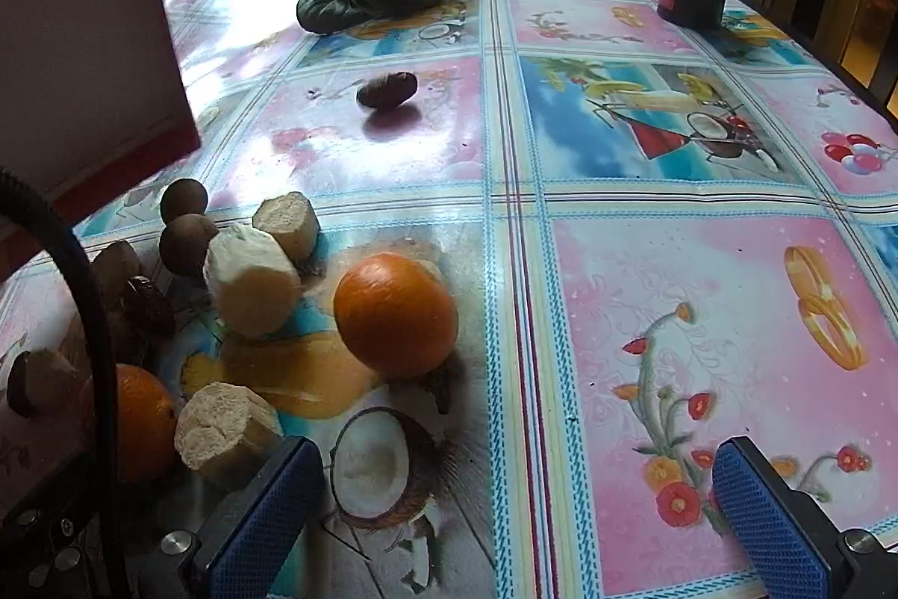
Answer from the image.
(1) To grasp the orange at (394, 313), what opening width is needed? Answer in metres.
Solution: Looks like 0.034 metres.
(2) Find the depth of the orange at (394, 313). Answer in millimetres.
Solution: I'd say 106 millimetres.
